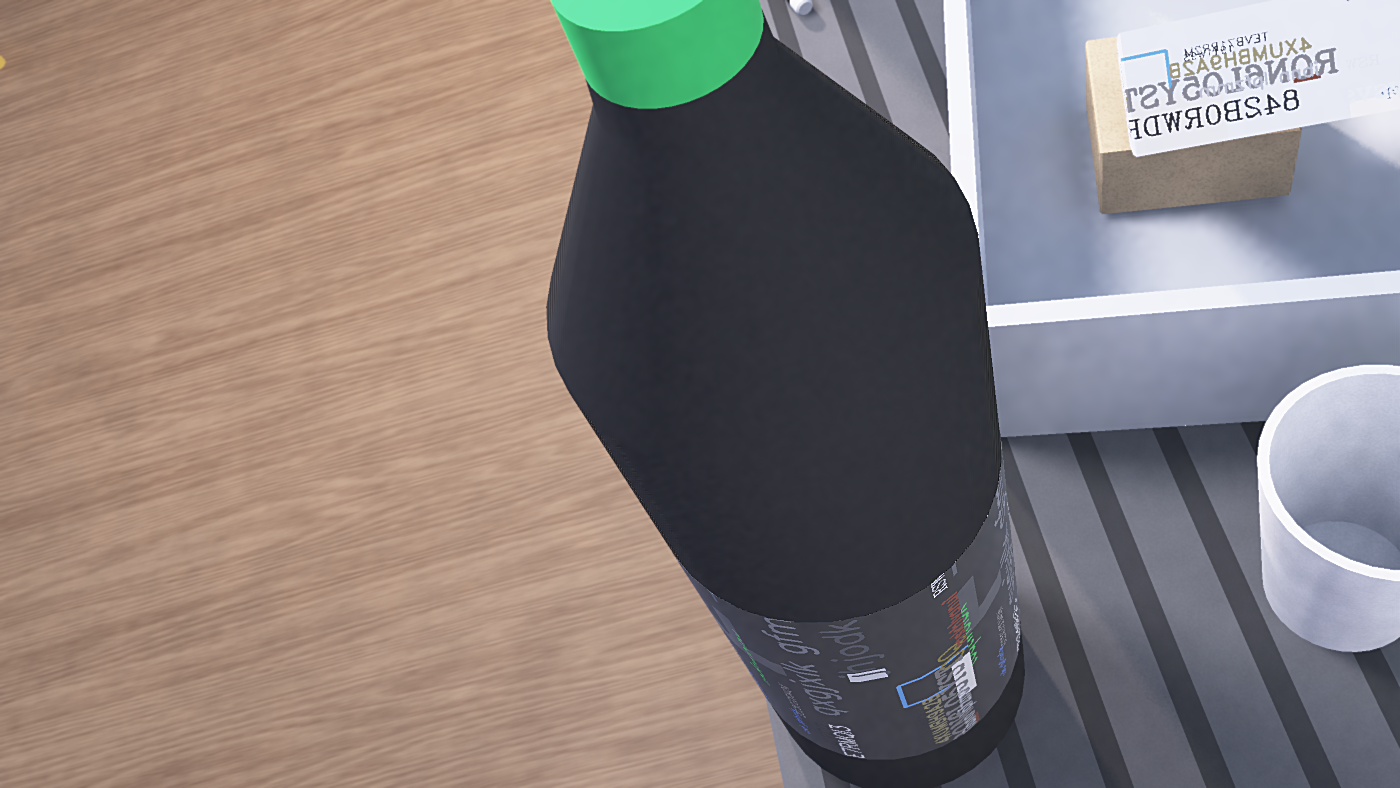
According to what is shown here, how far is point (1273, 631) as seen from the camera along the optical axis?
1.369 feet

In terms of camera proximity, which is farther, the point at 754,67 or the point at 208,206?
the point at 208,206

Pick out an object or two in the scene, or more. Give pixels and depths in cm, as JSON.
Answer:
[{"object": "bottle", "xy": [795, 381], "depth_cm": 22.0}]

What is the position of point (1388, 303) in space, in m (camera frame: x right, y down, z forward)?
(0.213, -0.028, 0.392)

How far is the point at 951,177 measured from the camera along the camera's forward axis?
250mm

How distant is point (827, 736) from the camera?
37.9cm

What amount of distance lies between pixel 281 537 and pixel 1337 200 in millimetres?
1072

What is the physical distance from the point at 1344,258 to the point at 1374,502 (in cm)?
11.1

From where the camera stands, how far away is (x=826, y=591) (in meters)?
0.28

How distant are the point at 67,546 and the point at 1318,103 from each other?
1.33 metres

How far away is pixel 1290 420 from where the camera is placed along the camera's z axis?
374 millimetres

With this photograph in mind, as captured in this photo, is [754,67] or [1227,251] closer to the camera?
[754,67]

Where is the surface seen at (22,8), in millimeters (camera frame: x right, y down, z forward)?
(-1038, -591, 1938)

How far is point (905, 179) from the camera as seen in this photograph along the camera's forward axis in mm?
227

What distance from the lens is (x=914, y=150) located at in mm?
239

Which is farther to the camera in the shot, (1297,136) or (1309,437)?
(1297,136)

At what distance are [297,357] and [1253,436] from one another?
3.819 feet

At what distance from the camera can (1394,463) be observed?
1.293 ft
